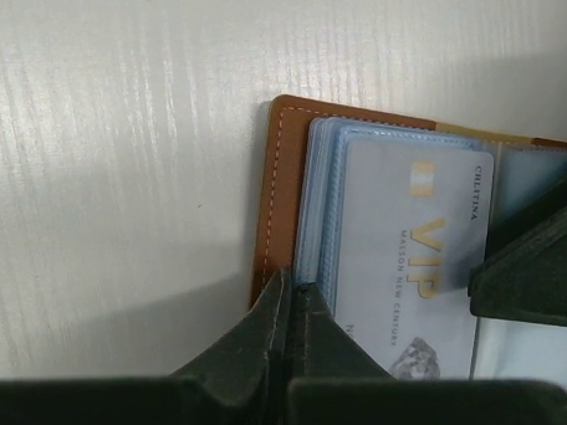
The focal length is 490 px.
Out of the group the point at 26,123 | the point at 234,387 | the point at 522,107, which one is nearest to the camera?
the point at 234,387

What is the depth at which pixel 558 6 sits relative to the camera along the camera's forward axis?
18.1cm

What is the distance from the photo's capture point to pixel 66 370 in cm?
14.1

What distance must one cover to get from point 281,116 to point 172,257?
5.3cm

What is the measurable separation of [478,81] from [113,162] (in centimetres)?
12.7

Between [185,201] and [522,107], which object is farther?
[522,107]

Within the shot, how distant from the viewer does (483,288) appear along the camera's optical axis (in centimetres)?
14.0

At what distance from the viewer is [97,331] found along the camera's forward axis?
0.466ft

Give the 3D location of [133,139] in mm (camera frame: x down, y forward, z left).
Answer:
(-20, 141, 42)

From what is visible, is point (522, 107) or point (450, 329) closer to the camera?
point (450, 329)

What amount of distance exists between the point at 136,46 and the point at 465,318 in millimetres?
132

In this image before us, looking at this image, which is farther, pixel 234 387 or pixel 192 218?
pixel 192 218

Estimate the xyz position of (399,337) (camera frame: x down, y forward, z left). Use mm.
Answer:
(41, 154, -38)

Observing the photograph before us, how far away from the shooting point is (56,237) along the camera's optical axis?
0.137 meters

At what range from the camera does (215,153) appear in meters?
0.148

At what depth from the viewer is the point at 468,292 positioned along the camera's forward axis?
147mm

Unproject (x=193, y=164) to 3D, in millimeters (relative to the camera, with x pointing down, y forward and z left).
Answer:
(-14, 146, 26)

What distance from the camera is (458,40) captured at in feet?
0.555

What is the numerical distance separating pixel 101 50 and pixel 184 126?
0.029m

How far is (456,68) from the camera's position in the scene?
17.0 cm

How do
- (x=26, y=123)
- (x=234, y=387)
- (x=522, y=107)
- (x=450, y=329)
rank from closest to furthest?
(x=234, y=387) < (x=26, y=123) < (x=450, y=329) < (x=522, y=107)

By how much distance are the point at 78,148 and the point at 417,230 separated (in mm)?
101

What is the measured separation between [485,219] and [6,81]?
0.469 feet
